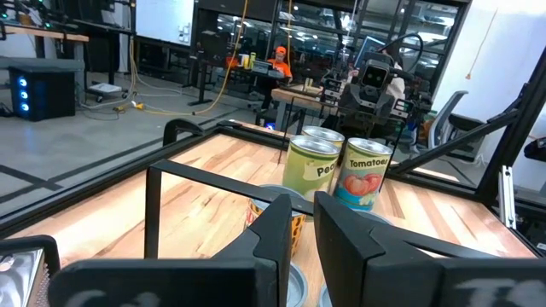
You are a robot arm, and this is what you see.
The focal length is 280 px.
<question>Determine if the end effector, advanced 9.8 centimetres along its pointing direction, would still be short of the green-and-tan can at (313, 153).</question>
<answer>yes</answer>
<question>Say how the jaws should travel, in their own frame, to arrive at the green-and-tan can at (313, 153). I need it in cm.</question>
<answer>3.5 right / 5.7 down / 22.2 forward</answer>
